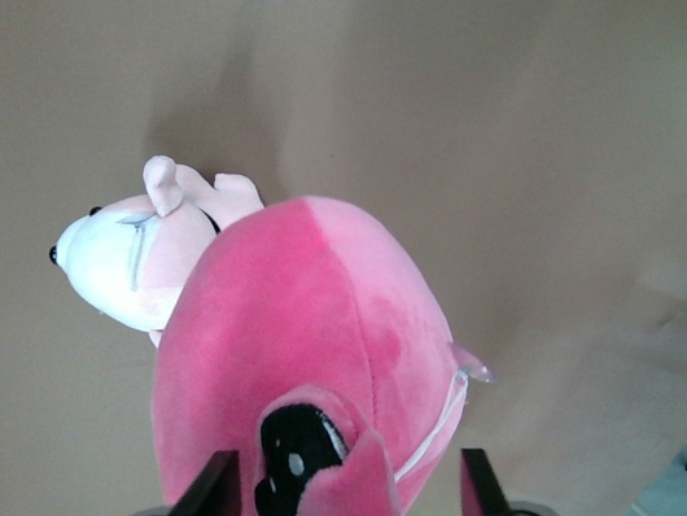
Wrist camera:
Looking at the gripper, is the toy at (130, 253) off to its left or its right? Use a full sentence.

Relative to the gripper, the toy at (130, 253) is on the left.

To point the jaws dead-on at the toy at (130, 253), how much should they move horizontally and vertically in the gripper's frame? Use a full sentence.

Aligning the claw with the toy at (130, 253) in the tool frame takes 15.9 centimetres to the left and 6.0 centimetres up.

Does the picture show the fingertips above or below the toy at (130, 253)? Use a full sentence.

The fingertips appear below the toy at (130, 253) in the picture.

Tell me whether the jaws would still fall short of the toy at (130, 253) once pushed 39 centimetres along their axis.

No.

